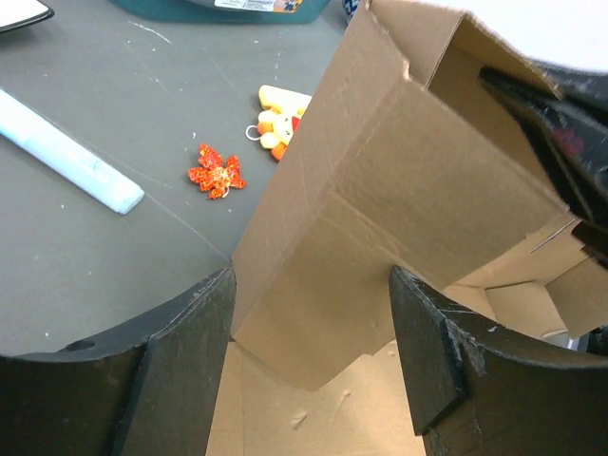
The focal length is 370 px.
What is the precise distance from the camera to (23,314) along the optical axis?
19.0 centimetres

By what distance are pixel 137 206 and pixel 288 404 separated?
162 mm

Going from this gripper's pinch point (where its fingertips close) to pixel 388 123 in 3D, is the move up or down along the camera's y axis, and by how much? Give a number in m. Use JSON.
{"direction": "up", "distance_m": 0.053}

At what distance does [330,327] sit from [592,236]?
121 millimetres

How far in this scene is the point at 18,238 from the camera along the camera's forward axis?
20.7cm

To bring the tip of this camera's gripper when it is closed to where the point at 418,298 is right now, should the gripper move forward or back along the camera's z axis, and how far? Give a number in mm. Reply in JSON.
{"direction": "back", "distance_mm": 40}

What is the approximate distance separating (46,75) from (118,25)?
0.099 meters

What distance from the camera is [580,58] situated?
1.675 ft

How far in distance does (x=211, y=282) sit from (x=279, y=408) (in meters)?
0.134

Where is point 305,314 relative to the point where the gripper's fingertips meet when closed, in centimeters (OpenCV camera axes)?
(-0.3, 2.4, 3.6)

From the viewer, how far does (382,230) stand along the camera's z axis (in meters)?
0.142

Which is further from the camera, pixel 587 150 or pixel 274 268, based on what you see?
pixel 274 268

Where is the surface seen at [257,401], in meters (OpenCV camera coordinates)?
(-0.030, 0.103, 0.219)

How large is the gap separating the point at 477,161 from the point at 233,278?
0.099 metres

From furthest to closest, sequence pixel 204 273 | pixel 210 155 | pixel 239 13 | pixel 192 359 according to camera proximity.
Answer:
pixel 239 13 > pixel 210 155 > pixel 204 273 > pixel 192 359

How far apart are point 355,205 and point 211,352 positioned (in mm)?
71

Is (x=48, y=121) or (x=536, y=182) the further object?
(x=48, y=121)

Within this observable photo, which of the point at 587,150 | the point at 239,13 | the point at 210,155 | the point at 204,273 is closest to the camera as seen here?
the point at 587,150

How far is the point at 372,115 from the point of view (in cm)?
12.0

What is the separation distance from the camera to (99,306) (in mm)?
208

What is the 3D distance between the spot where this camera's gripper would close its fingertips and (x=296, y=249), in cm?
1.6

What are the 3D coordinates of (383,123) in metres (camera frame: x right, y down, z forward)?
(0.024, -0.034, 0.118)

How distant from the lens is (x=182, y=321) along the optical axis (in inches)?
3.63

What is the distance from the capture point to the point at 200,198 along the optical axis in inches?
10.96

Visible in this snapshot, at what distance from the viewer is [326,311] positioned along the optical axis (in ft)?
0.588

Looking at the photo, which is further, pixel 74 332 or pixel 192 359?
pixel 74 332

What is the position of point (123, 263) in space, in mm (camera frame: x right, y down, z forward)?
(-114, 21, 227)
